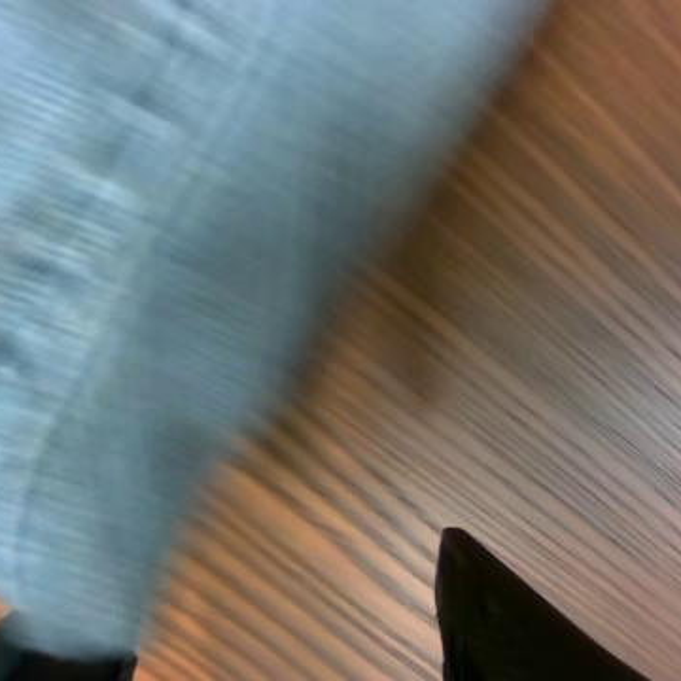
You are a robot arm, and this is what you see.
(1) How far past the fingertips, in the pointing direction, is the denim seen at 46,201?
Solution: ~0.025 meters
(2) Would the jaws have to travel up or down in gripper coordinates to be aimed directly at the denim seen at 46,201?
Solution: up
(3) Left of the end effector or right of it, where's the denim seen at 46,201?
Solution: left
